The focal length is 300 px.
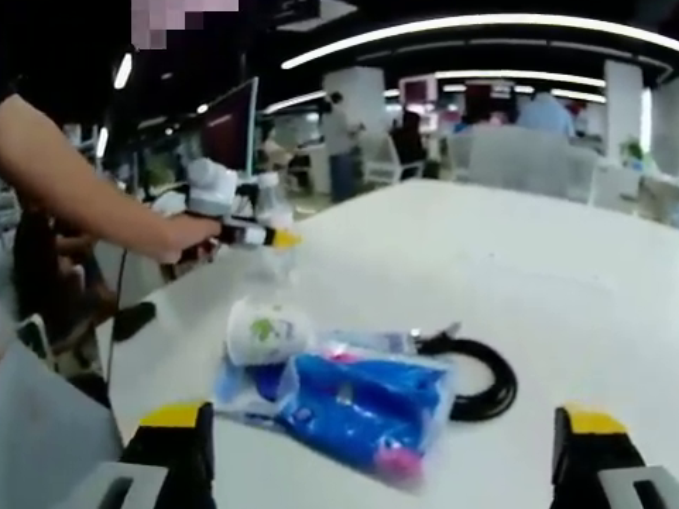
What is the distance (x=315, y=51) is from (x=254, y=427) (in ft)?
17.977

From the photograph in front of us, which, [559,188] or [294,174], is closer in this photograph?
[559,188]

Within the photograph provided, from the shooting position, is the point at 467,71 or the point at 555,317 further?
the point at 467,71

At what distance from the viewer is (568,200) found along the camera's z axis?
767 millimetres

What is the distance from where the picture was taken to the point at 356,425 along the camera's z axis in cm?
20.5

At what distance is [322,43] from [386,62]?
1.483 metres

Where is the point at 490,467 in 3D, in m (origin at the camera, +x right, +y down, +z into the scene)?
(0.112, 0.165, 0.166)

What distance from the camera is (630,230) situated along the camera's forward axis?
1.695 feet

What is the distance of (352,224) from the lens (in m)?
0.724

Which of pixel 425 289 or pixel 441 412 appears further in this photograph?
pixel 425 289

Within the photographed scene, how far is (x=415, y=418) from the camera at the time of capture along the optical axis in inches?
7.39

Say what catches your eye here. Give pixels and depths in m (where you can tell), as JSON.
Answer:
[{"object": "small white cup", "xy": [266, 333], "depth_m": 0.273}, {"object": "blue plastic packet", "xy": [352, 412], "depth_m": 0.216}, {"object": "coiled black cable", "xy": [476, 377]}, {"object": "table", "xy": [620, 302], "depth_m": 0.294}]

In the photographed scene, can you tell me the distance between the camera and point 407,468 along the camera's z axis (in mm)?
161

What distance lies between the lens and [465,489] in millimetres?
154

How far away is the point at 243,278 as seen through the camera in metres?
0.534

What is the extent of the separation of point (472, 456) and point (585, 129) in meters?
5.971

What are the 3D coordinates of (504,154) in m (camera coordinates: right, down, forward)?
(0.692, -0.448, 1.096)

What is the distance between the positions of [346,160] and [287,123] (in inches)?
79.95
